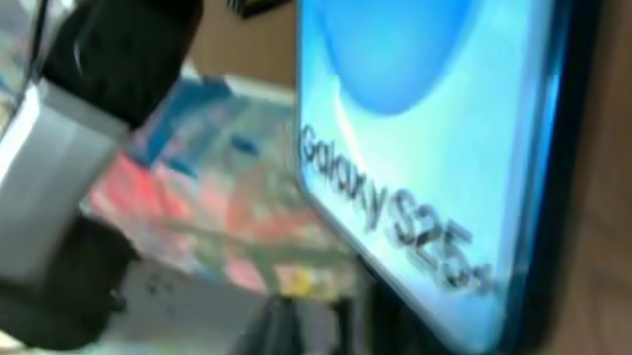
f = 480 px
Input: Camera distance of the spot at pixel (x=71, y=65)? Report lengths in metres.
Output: 0.246 m
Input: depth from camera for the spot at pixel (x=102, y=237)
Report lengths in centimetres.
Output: 39.4 cm
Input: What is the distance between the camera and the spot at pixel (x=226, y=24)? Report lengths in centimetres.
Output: 84.6 cm
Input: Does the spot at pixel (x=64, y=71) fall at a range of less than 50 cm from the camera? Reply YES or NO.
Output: YES
